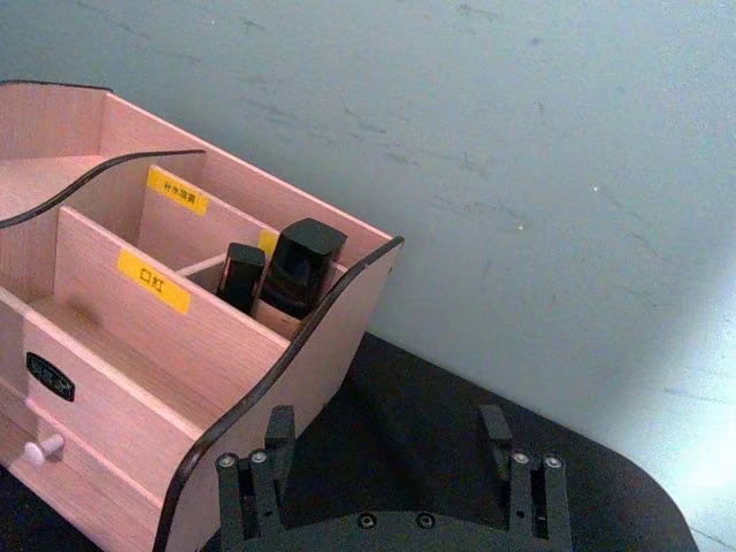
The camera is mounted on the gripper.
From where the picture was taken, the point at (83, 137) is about 36.4 centimetres away.
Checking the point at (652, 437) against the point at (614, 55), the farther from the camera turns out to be the point at (652, 437).
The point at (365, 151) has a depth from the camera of 39.6 centimetres.
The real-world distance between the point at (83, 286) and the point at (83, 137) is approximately 16.9 centimetres.
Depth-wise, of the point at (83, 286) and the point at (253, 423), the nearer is the point at (253, 423).
